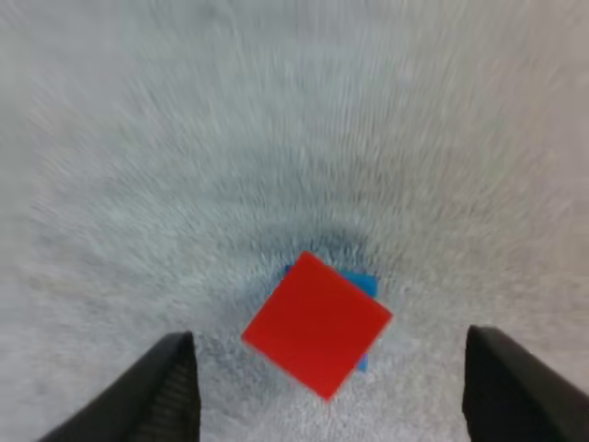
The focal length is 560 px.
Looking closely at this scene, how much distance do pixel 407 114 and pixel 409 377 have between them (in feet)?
0.423

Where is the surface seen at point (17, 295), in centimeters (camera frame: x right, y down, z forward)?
(-13.9, 3.2, 27.6)

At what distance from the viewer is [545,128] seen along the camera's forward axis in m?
0.273

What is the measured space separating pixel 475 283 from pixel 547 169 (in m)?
0.065

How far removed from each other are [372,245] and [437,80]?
0.086 metres

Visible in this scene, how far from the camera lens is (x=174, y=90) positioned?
0.892 ft

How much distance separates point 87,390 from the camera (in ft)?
0.909

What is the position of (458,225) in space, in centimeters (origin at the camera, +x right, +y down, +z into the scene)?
(7.7, -0.2, 27.5)

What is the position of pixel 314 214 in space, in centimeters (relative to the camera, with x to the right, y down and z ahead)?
(0.6, -0.8, 27.5)

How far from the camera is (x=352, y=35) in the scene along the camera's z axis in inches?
10.65

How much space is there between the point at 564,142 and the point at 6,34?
0.273m

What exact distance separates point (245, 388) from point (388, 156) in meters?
0.134

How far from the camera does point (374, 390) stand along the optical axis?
278mm

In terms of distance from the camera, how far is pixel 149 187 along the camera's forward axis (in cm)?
27.4

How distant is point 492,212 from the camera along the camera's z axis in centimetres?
27.5

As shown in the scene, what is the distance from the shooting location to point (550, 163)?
0.274m

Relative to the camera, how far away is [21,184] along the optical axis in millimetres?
274

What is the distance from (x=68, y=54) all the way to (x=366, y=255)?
0.173 metres
